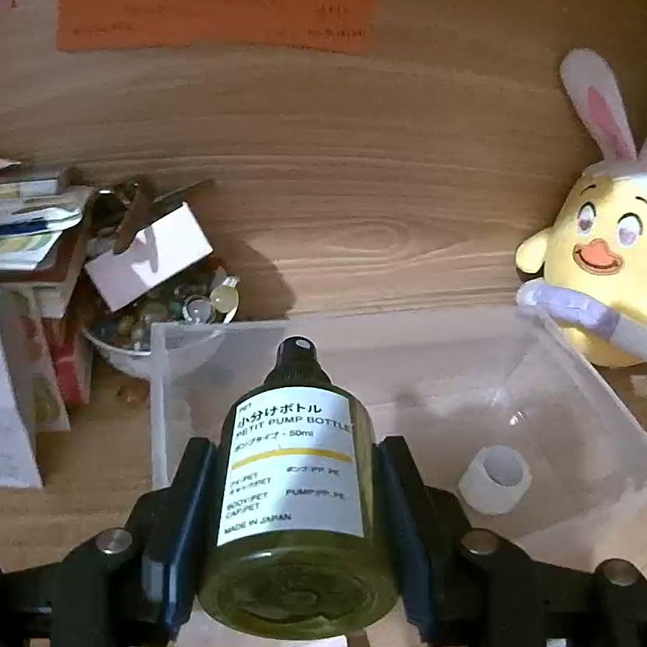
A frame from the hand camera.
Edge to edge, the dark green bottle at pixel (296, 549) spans 3.2 centimeters.
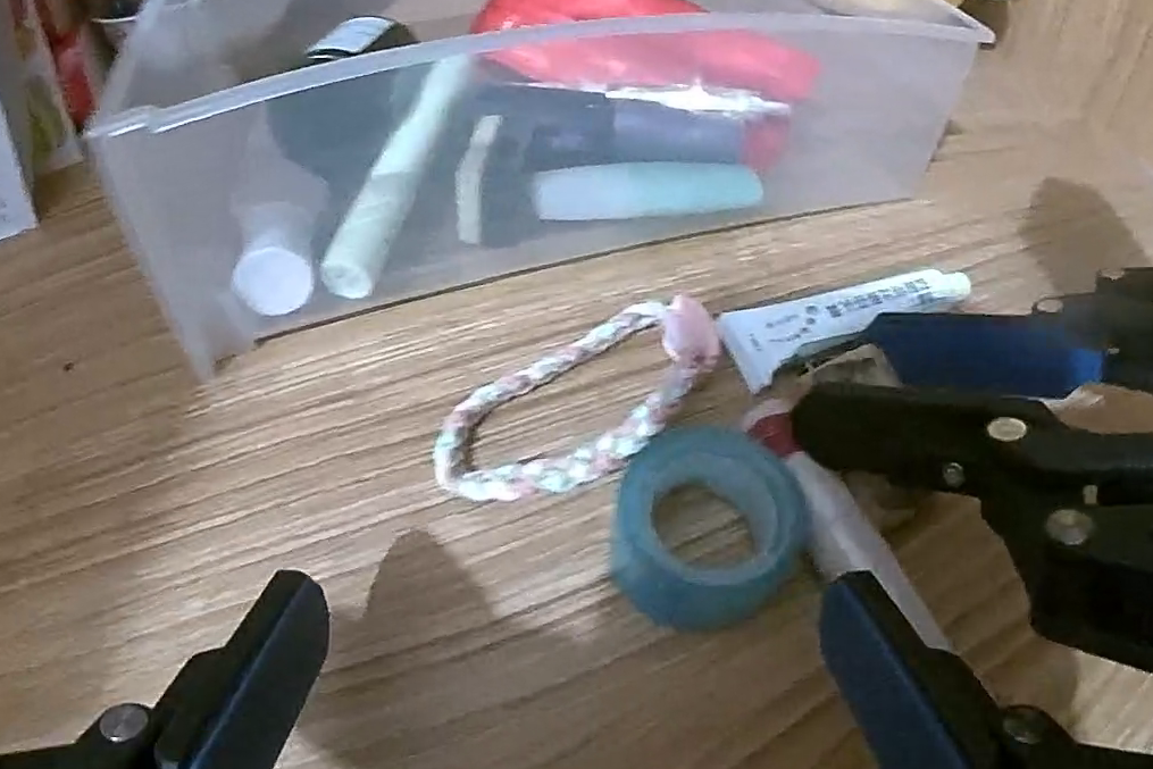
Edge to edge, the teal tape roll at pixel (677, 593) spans 3.9 centimeters.
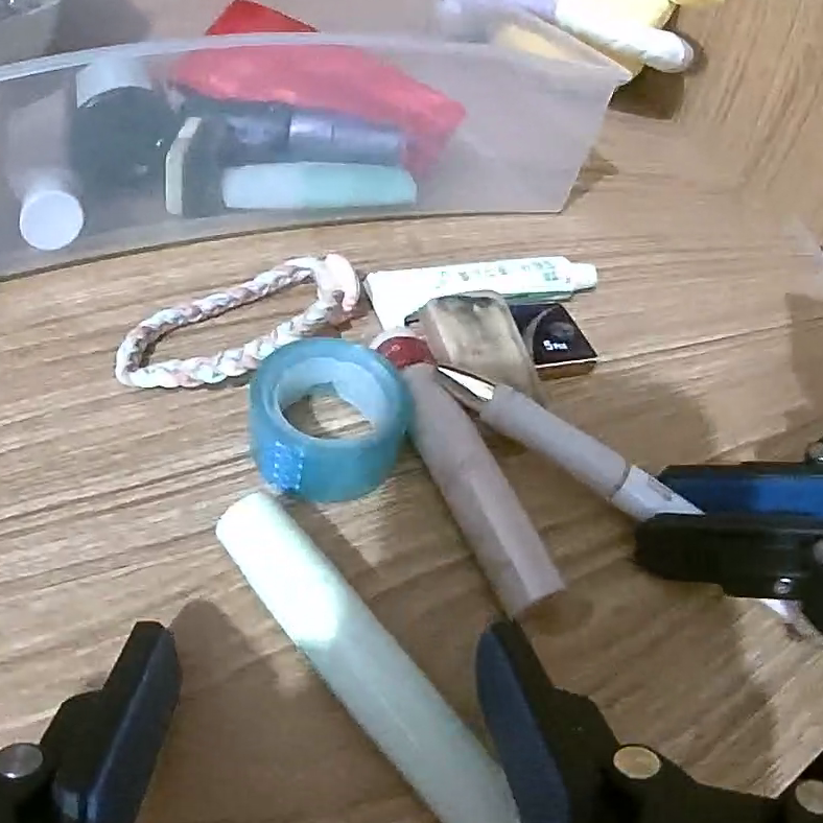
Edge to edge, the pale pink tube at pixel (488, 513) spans 1.5 centimeters.
